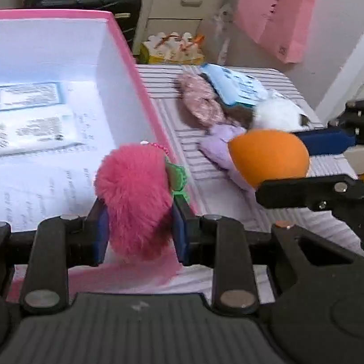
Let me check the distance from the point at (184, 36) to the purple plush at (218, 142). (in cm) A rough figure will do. ~108 centimetres
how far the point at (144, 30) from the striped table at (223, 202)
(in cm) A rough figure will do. ~109 centimetres
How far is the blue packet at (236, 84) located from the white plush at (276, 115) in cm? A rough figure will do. ~8 centimetres
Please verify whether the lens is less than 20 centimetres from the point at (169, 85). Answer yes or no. no
